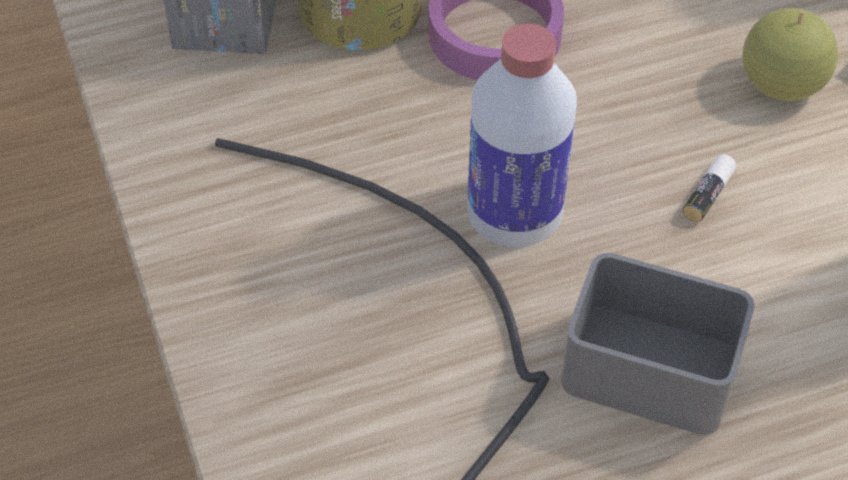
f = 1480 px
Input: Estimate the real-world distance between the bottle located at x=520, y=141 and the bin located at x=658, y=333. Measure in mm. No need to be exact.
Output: 143
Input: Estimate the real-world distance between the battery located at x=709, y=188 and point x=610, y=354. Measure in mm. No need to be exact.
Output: 173
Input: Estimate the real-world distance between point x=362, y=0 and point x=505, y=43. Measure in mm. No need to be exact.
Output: 186
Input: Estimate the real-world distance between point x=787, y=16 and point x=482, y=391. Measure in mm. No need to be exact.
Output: 329
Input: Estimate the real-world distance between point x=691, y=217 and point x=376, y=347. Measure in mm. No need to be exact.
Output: 218
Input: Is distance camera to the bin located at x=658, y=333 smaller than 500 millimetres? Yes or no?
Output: no
